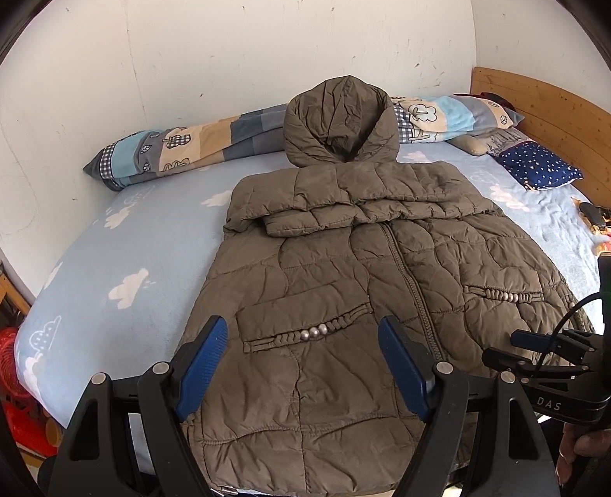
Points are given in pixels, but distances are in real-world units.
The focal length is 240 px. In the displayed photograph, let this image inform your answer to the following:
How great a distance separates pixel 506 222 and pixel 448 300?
23.0 centimetres

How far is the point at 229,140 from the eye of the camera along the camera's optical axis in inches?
28.98

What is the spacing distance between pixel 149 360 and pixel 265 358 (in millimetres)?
173

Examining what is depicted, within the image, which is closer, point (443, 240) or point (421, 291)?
point (421, 291)

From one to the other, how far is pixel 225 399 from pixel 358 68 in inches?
53.56

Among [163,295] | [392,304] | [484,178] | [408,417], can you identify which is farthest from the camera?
[484,178]

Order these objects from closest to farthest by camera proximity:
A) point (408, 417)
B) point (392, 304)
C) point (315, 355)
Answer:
point (408, 417) < point (315, 355) < point (392, 304)

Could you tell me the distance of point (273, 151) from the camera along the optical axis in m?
0.777

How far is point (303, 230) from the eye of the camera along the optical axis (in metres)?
0.329

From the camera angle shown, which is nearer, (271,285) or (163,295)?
(271,285)

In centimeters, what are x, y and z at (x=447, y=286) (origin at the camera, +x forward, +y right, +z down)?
(24.0, 16.4, 4.3)

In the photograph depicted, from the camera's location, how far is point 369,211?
13.38 inches

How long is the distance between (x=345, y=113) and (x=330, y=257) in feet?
1.320

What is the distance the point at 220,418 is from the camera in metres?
0.163

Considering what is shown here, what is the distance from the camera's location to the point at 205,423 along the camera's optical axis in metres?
0.161

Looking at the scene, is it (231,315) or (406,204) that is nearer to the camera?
(231,315)

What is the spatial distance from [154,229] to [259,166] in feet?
1.180

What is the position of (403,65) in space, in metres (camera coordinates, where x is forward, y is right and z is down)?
(0.927, 0.526, -0.986)

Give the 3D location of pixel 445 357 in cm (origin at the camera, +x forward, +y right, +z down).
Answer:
(18.5, 13.5, 10.3)

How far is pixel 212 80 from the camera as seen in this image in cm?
94.2

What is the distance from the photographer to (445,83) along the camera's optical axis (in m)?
0.972

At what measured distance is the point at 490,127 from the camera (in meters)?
0.634

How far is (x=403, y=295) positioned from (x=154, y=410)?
24.8 centimetres
